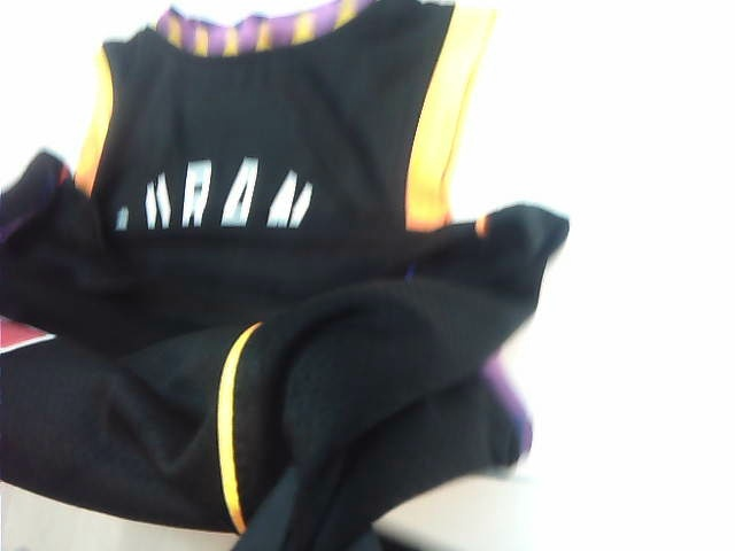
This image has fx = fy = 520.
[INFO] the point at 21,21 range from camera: 47 cm
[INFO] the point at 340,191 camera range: 27 cm
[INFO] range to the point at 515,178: 24 cm
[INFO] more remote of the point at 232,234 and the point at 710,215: the point at 232,234
